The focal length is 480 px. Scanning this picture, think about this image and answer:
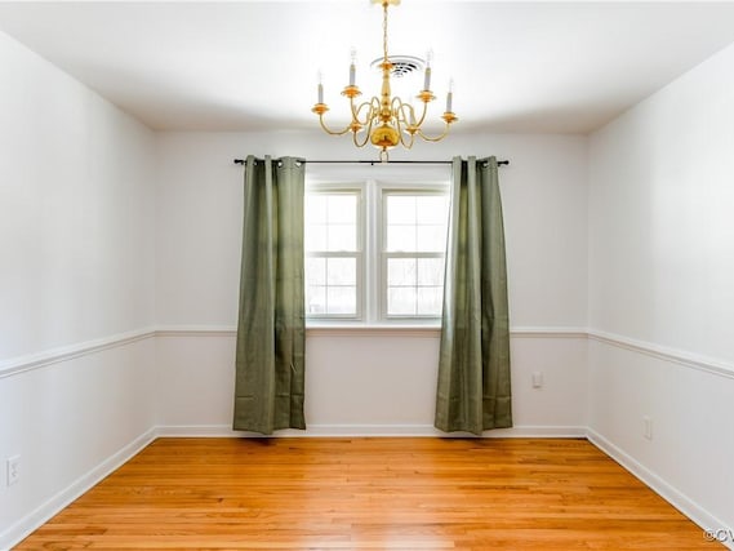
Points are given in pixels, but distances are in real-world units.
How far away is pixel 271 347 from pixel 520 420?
205cm

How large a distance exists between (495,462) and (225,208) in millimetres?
2768

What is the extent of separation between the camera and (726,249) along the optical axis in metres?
2.37

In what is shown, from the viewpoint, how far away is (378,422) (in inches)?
151

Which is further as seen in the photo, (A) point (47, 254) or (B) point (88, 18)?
(A) point (47, 254)

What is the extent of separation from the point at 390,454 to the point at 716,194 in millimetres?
2558

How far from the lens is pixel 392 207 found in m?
3.94

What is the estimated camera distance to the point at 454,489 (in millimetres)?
2917

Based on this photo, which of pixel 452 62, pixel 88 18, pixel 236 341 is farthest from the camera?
pixel 236 341

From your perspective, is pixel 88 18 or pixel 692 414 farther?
pixel 692 414

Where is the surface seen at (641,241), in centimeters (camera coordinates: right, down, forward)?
(178, -22, 311)

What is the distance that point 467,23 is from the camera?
2.16m

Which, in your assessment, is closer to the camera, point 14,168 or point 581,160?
point 14,168

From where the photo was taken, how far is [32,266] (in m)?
2.47

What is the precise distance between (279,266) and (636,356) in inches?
102

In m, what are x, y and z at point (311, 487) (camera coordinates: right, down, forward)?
(-0.34, 1.30, 2.96)

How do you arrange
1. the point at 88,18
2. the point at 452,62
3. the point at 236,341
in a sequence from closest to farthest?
the point at 88,18 → the point at 452,62 → the point at 236,341

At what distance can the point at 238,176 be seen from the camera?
3824 millimetres

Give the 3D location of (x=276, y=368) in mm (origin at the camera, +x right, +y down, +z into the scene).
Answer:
(-695, 715, 3716)

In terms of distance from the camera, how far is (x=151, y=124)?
365 cm

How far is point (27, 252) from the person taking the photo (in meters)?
2.44

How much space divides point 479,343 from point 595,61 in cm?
202

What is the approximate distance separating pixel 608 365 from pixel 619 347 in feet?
0.74
